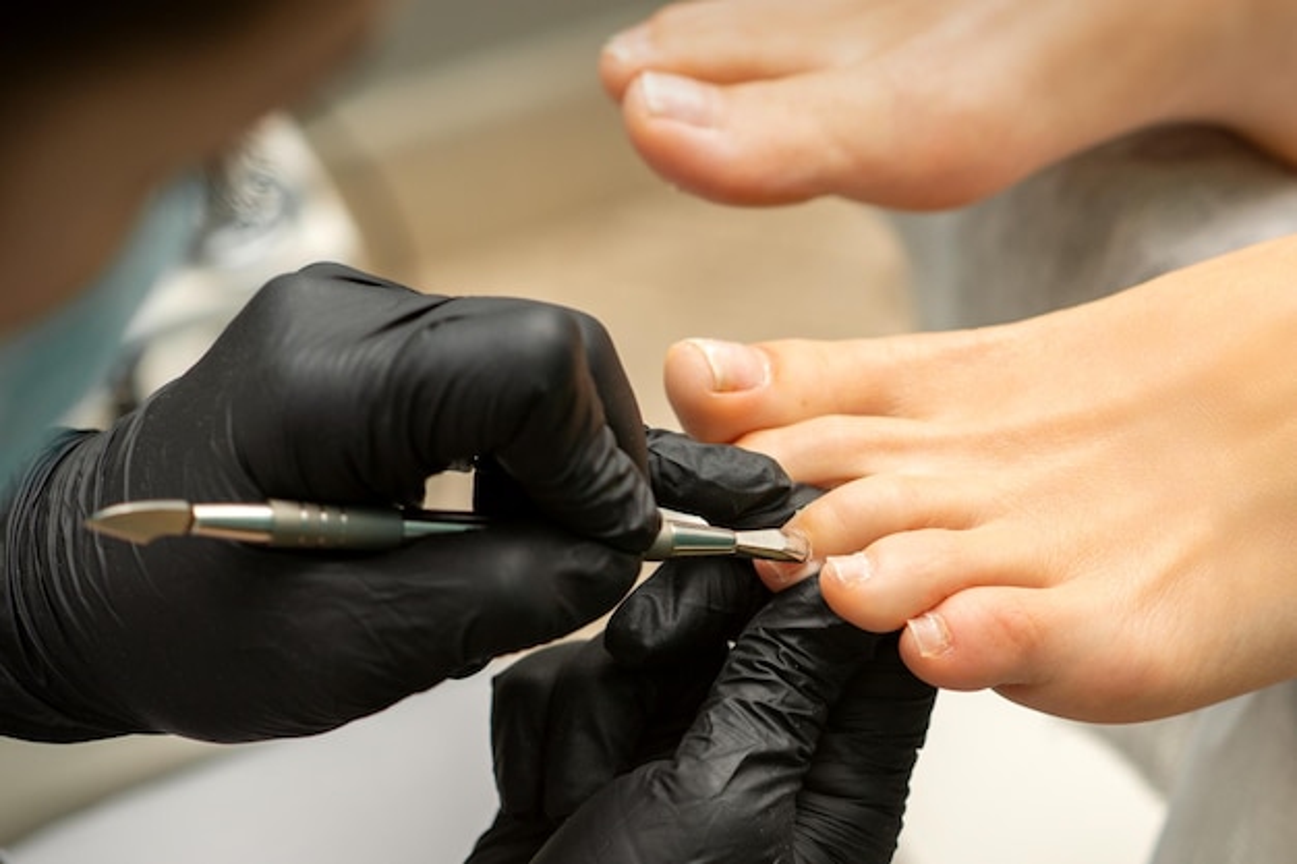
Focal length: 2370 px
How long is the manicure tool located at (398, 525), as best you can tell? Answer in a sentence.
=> Tip to tip, the manicure tool located at (398, 525) measures about 13.0 centimeters.
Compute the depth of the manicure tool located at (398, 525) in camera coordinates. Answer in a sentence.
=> The distance between the lens and the manicure tool located at (398, 525) is 44.5 centimeters.
